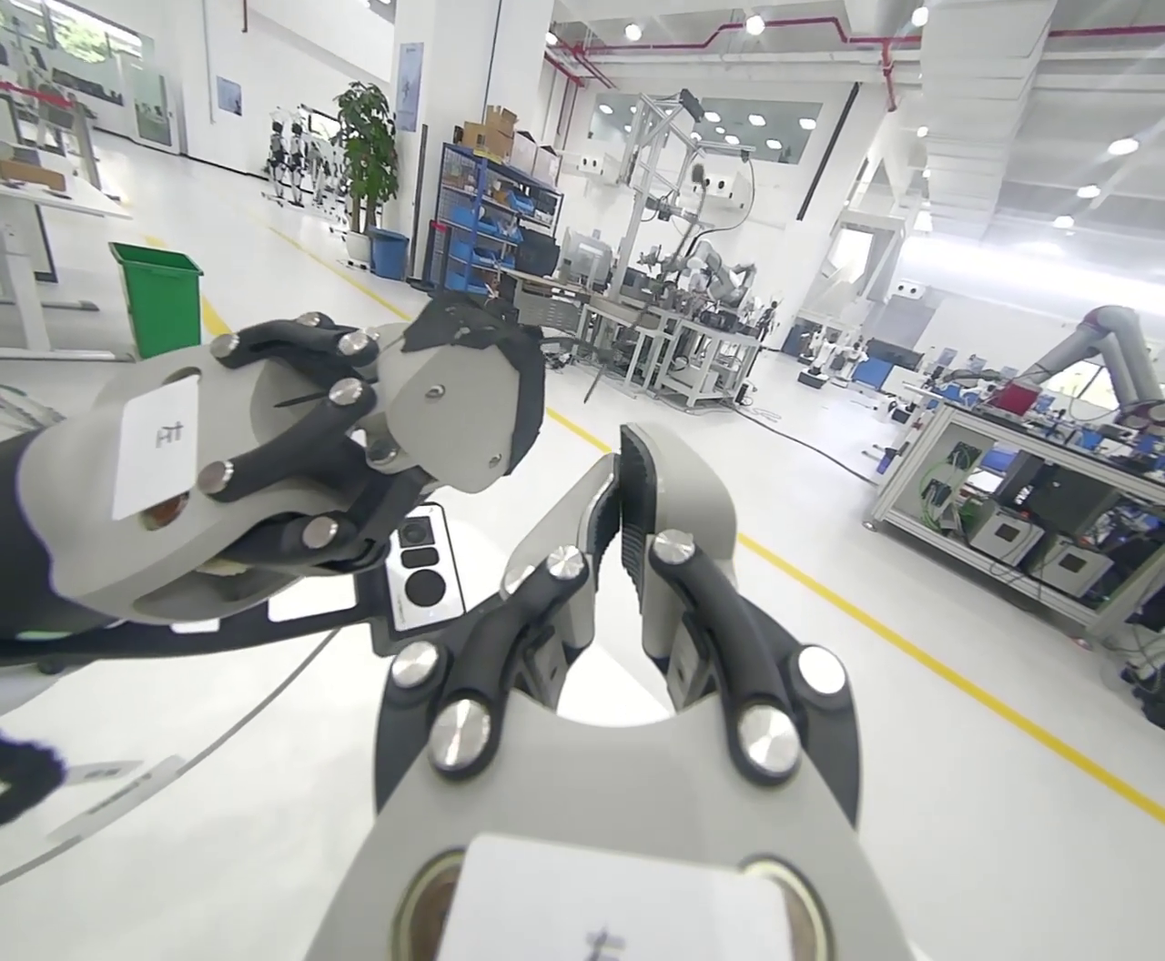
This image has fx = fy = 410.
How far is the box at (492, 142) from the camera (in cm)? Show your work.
True size ≈ 47.8 cm
Edge pixels: (463, 130), (510, 149)
Size in the image = √((510 − 463)² + (149 − 130)²) = 51 px
Depth = focal length × true size ÷ size in the image = 410 × 47.8 ÷ 51 = 384.3 cm
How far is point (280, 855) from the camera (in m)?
0.260
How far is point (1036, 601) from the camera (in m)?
2.483
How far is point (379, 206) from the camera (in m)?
4.472
